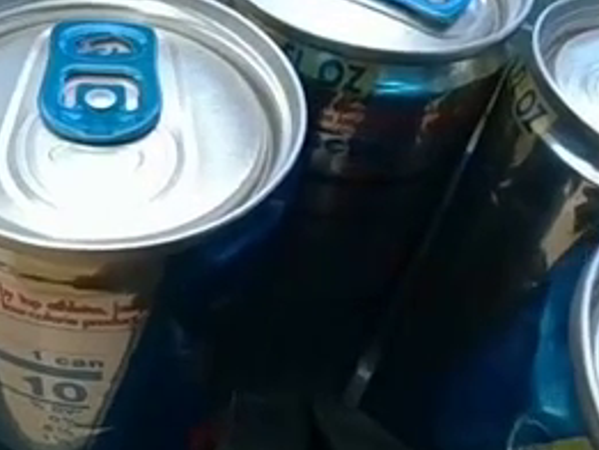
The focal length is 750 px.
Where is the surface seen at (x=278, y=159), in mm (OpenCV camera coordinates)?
(-3, -8, 93)

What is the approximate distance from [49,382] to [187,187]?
0.03m

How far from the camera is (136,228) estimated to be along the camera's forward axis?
0.08m

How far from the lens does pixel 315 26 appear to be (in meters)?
0.11

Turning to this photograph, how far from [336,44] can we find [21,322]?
0.06 m

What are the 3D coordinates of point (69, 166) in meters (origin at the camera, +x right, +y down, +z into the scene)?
(-0.027, -0.007, 0.087)

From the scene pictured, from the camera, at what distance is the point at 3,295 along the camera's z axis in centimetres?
8.2

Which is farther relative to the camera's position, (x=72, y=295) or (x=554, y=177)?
(x=554, y=177)

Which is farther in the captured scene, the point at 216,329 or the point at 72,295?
the point at 216,329

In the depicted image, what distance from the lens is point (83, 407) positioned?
0.10 metres

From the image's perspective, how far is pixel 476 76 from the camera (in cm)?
11.6

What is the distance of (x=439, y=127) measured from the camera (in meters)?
0.12

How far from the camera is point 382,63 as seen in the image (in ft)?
0.36

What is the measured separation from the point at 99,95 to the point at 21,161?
0.01m

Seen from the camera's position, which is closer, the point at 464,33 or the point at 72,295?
the point at 72,295

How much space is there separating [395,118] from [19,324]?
0.06m

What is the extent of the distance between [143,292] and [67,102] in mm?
27

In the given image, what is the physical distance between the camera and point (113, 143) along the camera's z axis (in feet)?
0.29

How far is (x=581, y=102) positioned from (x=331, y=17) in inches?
1.43

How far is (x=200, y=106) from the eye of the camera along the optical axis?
9.8 centimetres

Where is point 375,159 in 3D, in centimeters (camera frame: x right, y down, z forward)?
(1.1, -1.0, 12.0)
